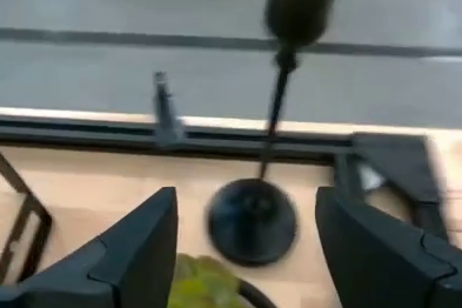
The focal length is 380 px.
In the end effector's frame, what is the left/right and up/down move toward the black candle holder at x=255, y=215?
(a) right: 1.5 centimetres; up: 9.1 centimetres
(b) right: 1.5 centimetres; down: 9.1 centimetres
(b) right: 1.5 centimetres; down: 9.1 centimetres
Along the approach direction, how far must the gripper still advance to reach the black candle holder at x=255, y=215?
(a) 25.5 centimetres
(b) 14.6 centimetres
(b) 14.6 centimetres
